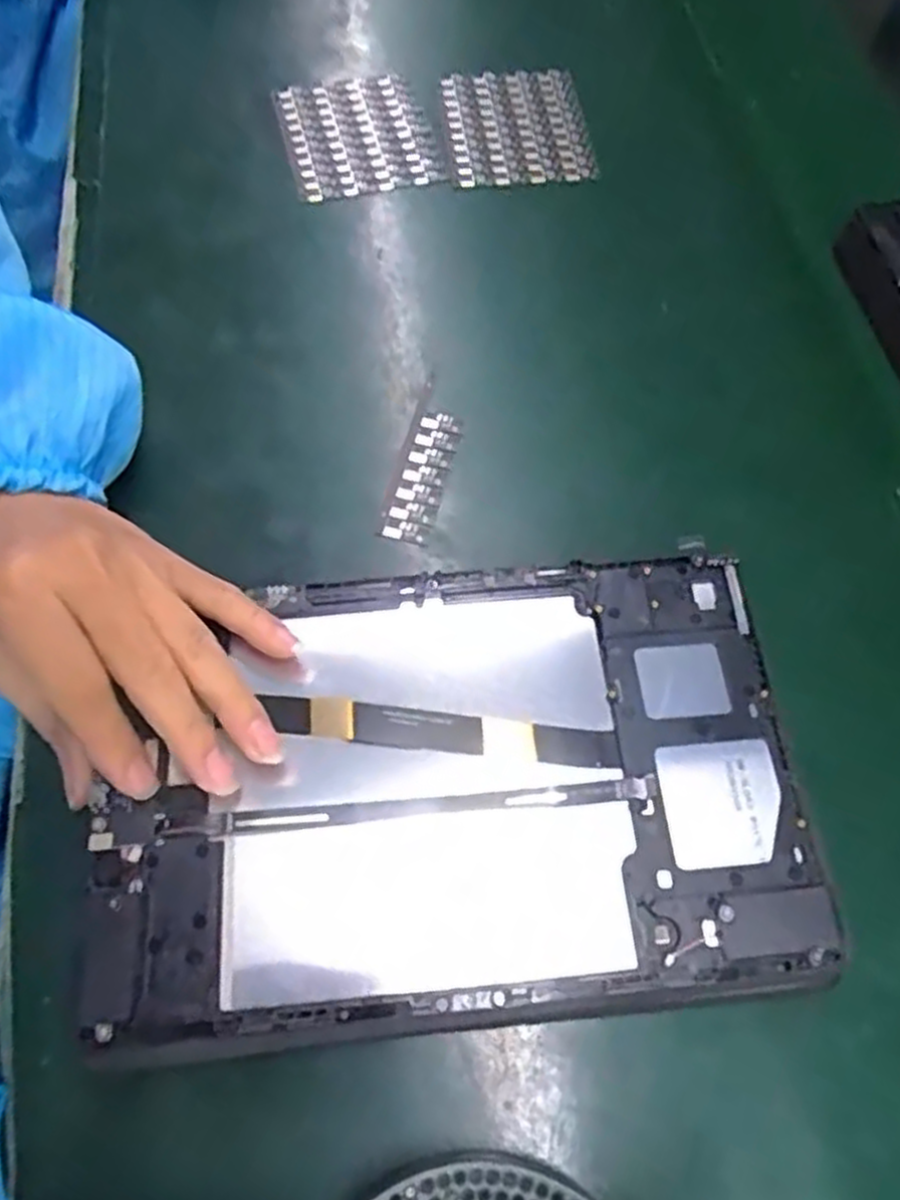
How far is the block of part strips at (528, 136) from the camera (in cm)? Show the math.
Edges: (444, 131), (588, 131)
Actual size ≈ 8.5 cm
Size in the image = 588 - 444 = 144 px
Focal length ≈ 810 px
Depth = focal length * actual size / size in the image = 810 * 8.5 / 144 = 47.8 cm
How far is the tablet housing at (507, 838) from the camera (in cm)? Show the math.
Edges: (86, 839), (788, 766)
Actual size ≈ 24.6 cm
Size in the image = sqrt((788 - 86)^2 + (839 - 766)^2) = 706 px
Depth = focal length * actual size / size in the image = 810 * 24.6 / 706 = 28.2 cm
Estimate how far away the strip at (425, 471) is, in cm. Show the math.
Edges: (443, 412), (401, 542)
Actual size ≈ 6.1 cm
Size in the image = sqrt((443 - 401)^2 + (542 - 412)^2) = 137 px
Depth = focal length * actual size / size in the image = 810 * 6.1 / 137 = 36.1 cm
